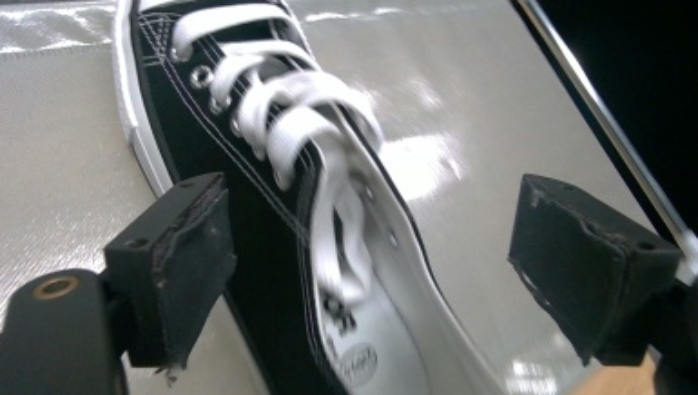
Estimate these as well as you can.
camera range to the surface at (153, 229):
7.4 centimetres.
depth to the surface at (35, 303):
6.3 centimetres.
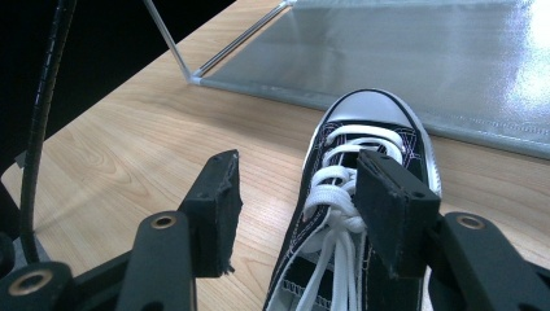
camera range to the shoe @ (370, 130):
18.2 centimetres.
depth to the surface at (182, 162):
31.1 centimetres.
